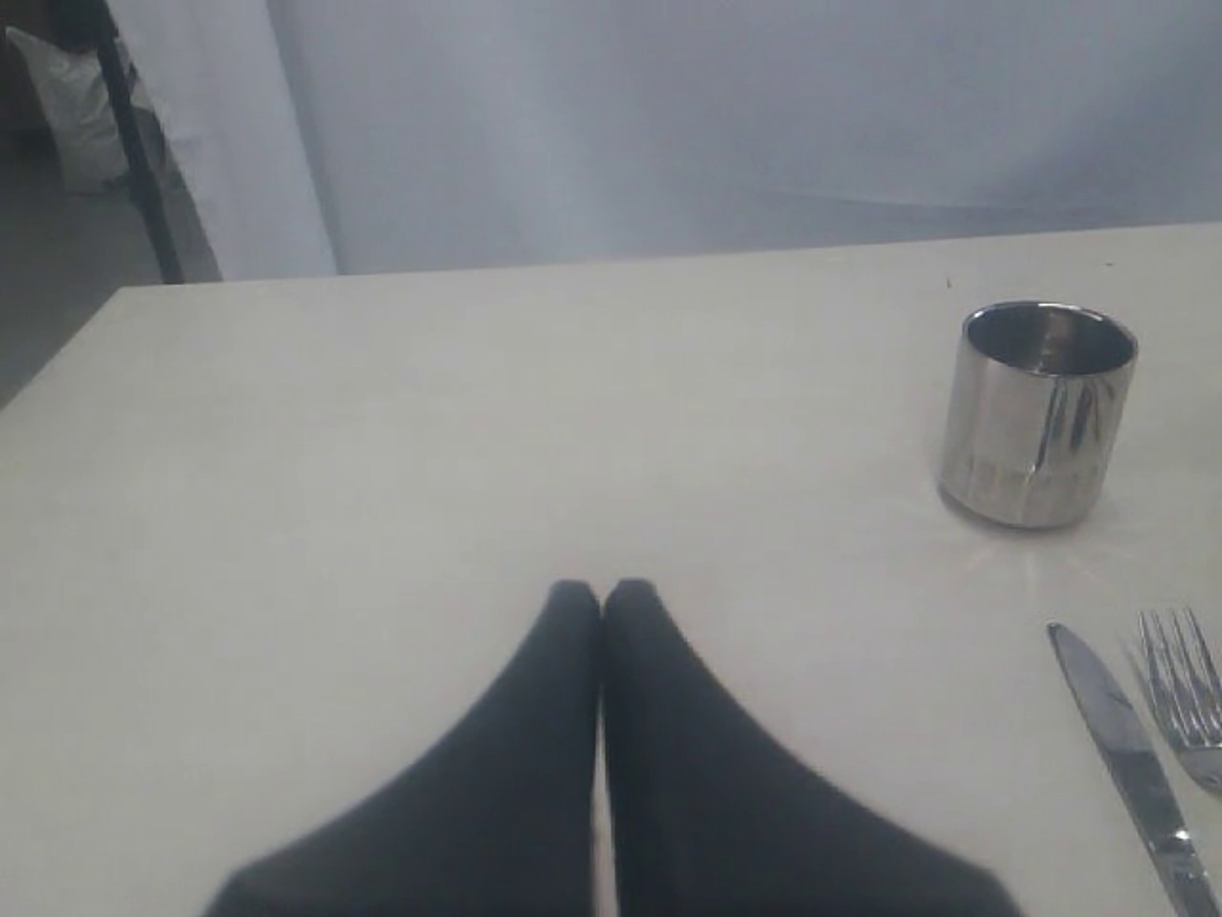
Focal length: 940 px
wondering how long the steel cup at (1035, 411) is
10.0 cm.
